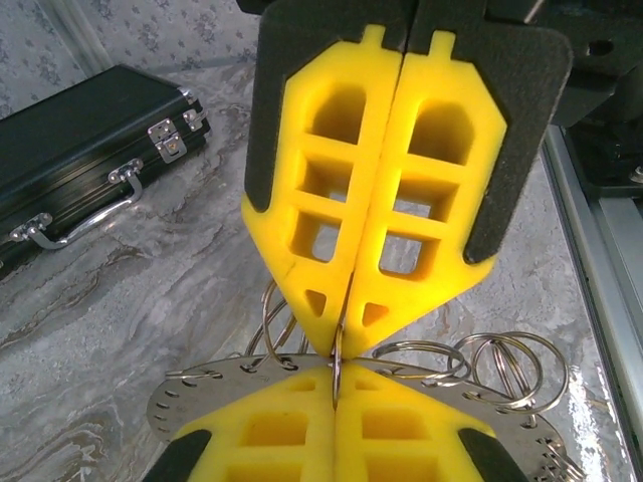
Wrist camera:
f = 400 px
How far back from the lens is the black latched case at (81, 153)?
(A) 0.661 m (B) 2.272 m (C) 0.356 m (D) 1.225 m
(C)
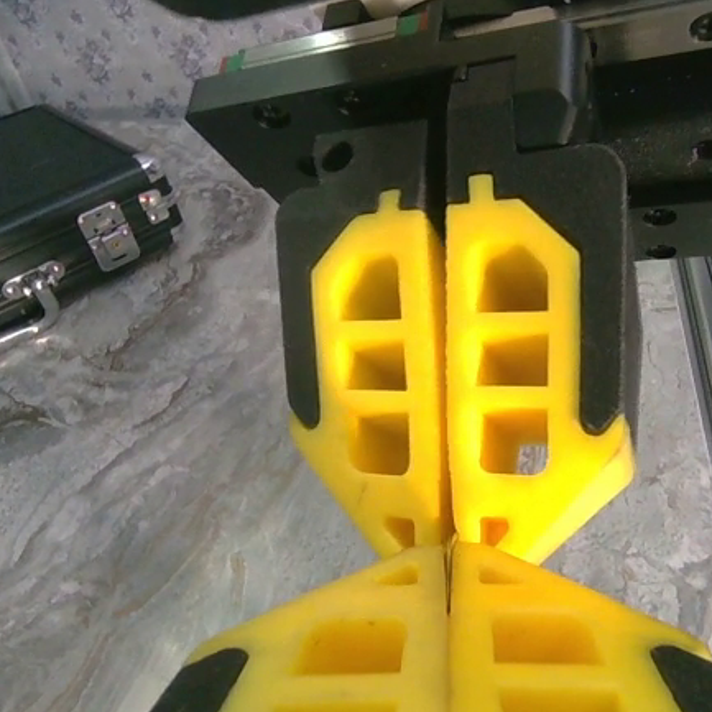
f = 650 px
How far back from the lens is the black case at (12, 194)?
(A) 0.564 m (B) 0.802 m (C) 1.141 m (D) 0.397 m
(D)
